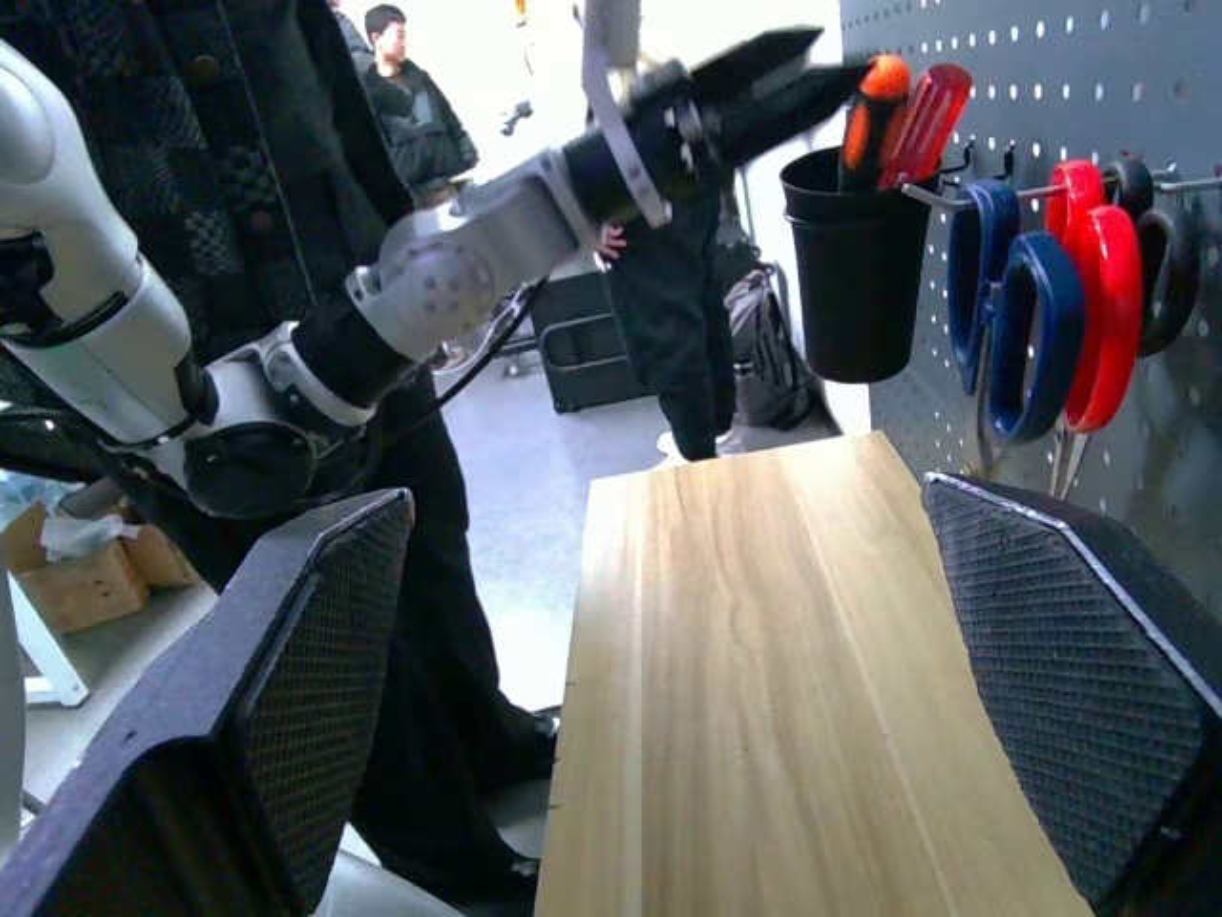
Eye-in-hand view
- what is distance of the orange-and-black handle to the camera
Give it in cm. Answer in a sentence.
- The camera is 33.2 cm from the orange-and-black handle.
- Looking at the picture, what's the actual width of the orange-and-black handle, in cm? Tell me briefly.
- roughly 2.3 cm
